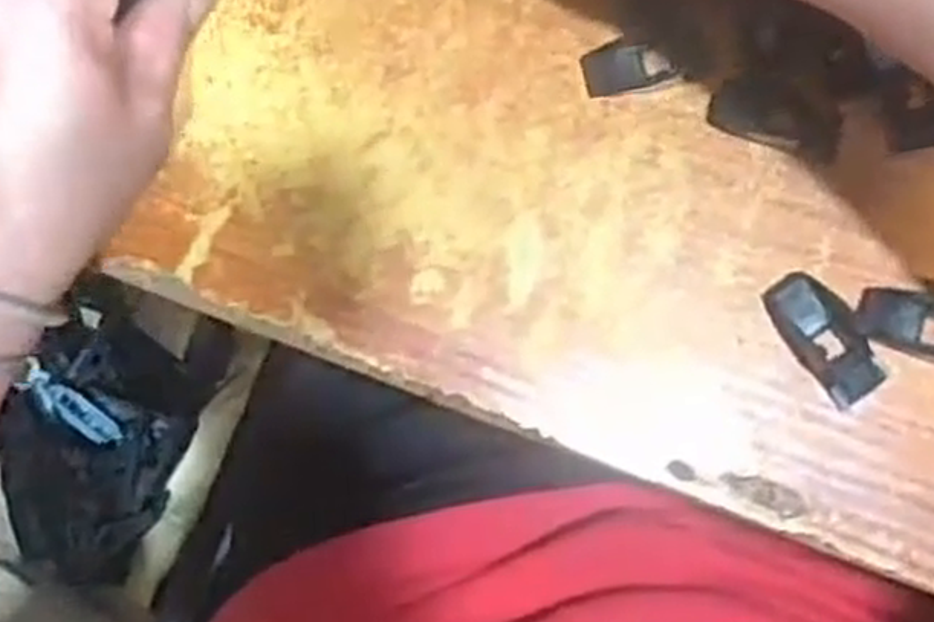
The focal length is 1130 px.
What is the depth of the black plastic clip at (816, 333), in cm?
35.2
